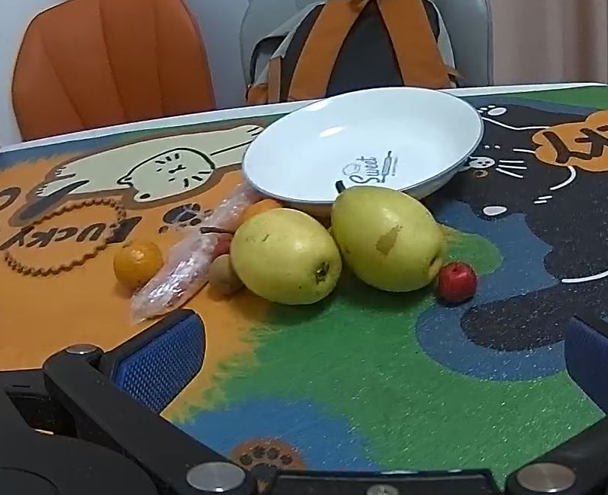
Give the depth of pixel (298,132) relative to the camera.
528 mm.
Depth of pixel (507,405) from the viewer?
270 mm.
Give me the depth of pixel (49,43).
1162 mm.
